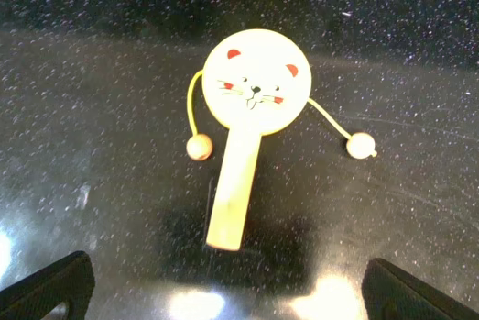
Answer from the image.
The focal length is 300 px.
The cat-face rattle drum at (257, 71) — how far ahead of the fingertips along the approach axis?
0.061 m.
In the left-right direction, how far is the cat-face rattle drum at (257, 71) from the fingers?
0.011 m right.
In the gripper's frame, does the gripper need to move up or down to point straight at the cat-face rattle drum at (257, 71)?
Up.
